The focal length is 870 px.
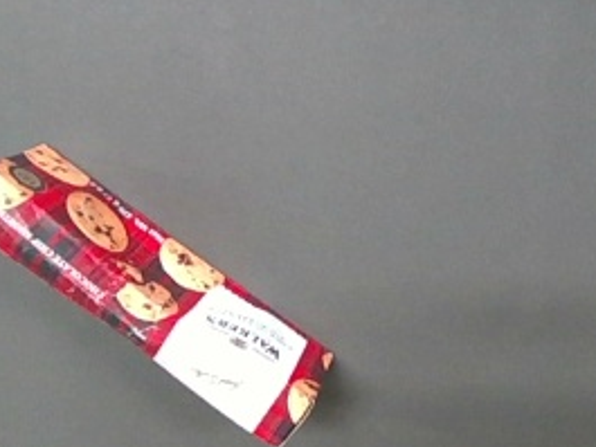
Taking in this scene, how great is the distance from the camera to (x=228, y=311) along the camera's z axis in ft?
1.691

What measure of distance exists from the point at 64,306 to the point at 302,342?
162mm

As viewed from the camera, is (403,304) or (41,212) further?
(403,304)

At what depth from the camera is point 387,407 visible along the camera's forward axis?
1.863ft

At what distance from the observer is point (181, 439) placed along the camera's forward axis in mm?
578

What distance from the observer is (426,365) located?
1.842 feet

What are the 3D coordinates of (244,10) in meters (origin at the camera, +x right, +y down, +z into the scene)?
(-0.032, -0.129, 0.535)

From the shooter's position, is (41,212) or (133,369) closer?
(41,212)

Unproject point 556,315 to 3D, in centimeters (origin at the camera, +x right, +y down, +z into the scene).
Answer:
(16.7, 5.9, 55.1)

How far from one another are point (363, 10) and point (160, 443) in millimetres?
308

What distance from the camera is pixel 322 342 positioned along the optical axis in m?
0.562

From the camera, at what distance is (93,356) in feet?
1.881

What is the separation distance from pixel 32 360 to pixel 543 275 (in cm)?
33.4

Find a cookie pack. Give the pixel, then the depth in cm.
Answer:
(145, 299), 50.2 cm

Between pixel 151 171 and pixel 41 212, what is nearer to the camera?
pixel 41 212

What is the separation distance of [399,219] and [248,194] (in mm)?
96

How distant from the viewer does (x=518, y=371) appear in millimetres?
559

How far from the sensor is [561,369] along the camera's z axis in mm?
557
